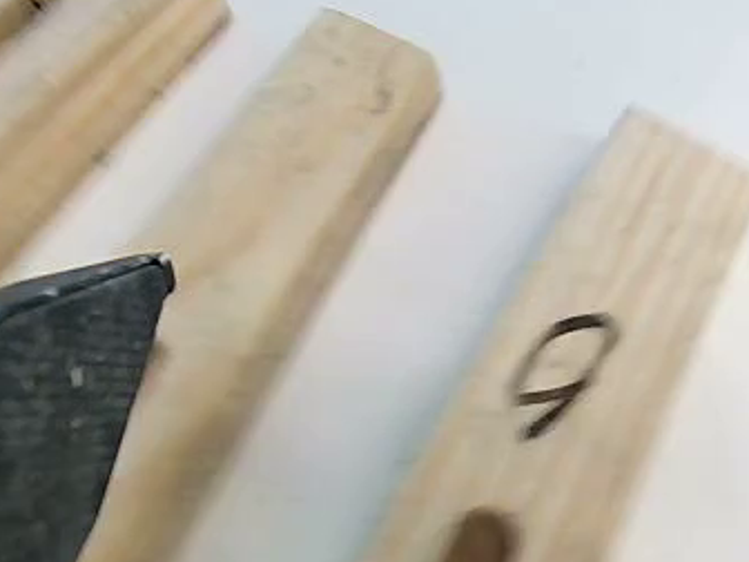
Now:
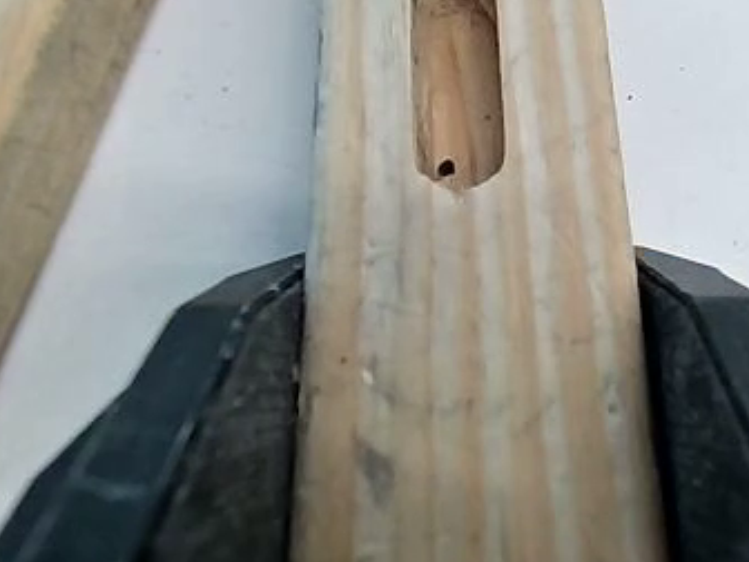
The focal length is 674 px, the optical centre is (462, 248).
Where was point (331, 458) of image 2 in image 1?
out of view
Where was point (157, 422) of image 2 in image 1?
on the gripper
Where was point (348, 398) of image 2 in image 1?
out of view
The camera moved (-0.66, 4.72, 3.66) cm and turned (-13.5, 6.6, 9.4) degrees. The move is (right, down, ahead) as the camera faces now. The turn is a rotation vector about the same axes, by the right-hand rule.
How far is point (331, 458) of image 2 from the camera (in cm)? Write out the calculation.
Match in image 1: out of view, so can't triangulate
Estimated depth ≈ 7.7 cm
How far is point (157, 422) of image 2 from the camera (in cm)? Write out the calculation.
Match in image 1: it moves with the camera, so can't triangulate
Estimated depth ≈ 6.0 cm
